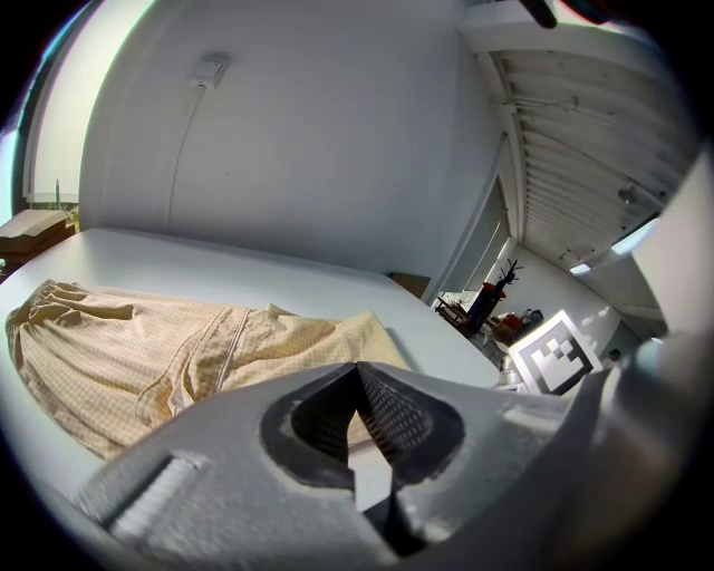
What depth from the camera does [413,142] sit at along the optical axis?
65.0 cm

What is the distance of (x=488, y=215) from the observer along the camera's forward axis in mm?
2017

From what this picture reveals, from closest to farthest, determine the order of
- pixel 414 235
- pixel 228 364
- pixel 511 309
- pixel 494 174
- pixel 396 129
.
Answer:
pixel 228 364
pixel 396 129
pixel 414 235
pixel 494 174
pixel 511 309

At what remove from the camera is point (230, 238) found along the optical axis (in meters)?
0.48

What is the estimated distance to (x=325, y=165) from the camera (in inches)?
21.03

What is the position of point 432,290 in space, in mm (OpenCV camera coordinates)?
(795, 86, 1667)

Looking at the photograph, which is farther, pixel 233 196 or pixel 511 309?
pixel 511 309

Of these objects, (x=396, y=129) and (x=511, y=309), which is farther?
(x=511, y=309)

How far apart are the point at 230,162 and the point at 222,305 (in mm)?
451

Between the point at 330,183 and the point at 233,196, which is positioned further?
the point at 330,183

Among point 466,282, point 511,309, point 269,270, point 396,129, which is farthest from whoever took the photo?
point 511,309

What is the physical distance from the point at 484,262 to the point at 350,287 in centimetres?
370.8

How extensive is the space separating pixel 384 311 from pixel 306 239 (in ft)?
1.38

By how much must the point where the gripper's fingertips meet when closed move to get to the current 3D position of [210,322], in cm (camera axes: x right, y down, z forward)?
(-20.8, 0.3, 7.6)

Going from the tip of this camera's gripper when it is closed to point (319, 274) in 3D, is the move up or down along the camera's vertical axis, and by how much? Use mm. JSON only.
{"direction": "up", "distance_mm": 76}

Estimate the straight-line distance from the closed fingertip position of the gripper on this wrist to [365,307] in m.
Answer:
0.32

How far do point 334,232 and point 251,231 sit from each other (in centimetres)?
32.7

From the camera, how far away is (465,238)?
1.43 metres

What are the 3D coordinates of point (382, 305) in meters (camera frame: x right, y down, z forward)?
(0.075, 0.065, 0.478)

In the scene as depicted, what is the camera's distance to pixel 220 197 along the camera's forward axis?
408 mm

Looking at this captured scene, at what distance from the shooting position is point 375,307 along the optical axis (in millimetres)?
451

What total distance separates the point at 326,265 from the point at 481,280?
4.42 meters

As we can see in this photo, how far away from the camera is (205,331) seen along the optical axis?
0.17m

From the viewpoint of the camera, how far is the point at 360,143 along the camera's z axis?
0.55 m

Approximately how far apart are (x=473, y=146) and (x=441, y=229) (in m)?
0.69

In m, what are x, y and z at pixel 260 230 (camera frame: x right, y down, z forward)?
(-0.335, -0.183, 0.531)

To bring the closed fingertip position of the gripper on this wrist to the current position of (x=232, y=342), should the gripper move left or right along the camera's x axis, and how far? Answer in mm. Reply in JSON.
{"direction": "left", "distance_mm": 164}
